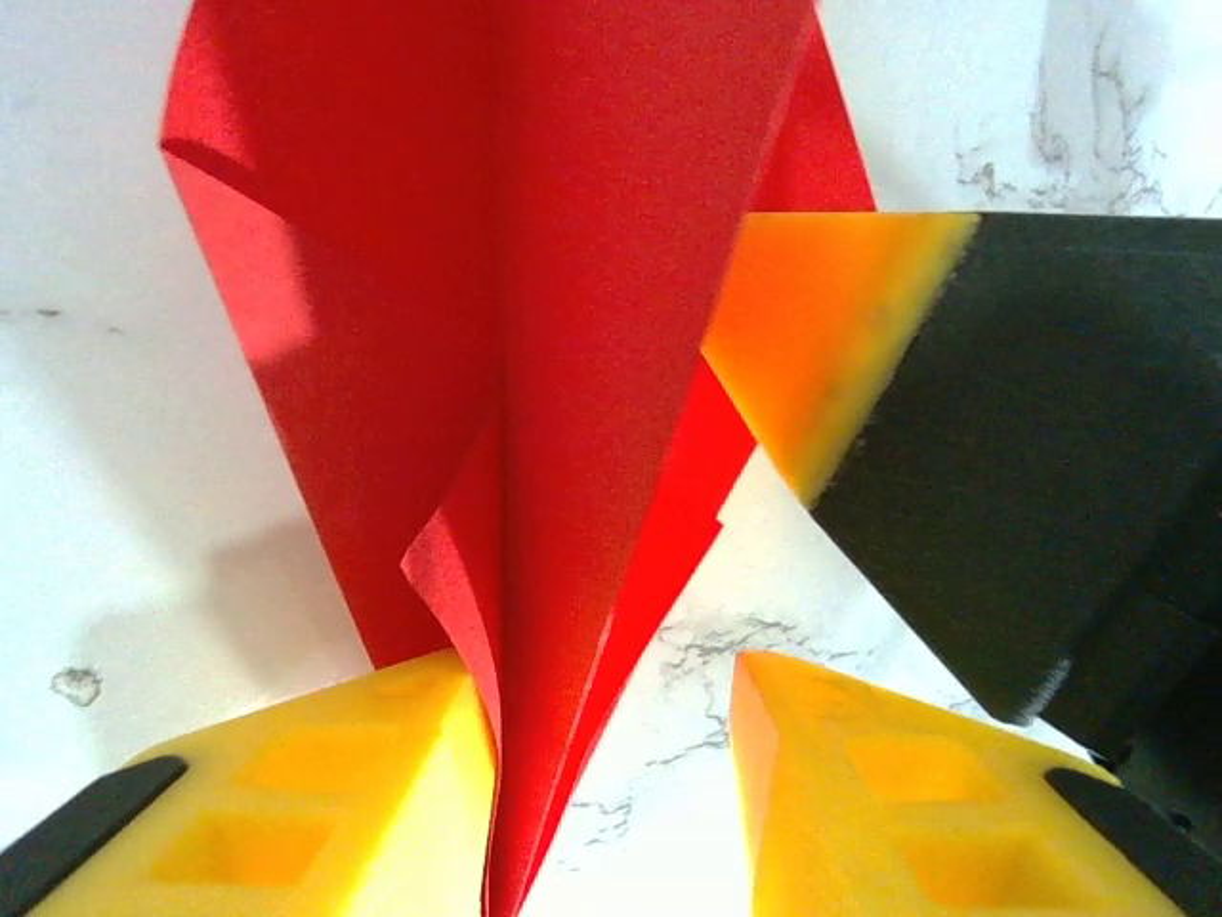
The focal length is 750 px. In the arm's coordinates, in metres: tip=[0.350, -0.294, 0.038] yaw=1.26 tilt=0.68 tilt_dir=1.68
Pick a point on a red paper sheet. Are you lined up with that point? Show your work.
Red paper sheet: pixel (464, 209)
Spot straight below the gripper: (518, 613)
Offset right in the image ≈ -0.007 m
Offset up in the image ≈ 0.059 m
Image right, in the arm's axes = (cos(yaw), sin(yaw)) = (cos(1.26), sin(1.26)) = (0.306, 0.952)
Image up, in the arm's axes = (-sin(yaw), cos(yaw)) = (-0.952, 0.306)
Move = offset right * image right + offset up * image up = -0.007 * (0.306, 0.952) + 0.059 * (-0.952, 0.306) = (-0.058, 0.011) m
New position = tip + move = (0.350, -0.294) + (-0.058, 0.011) = (0.292, -0.283) m
Length of the move = sqrt((-0.058)^2 + 0.011^2) = 0.059 m
Lined up (within 0.02 m)? 0.059 >= 0.02, so no
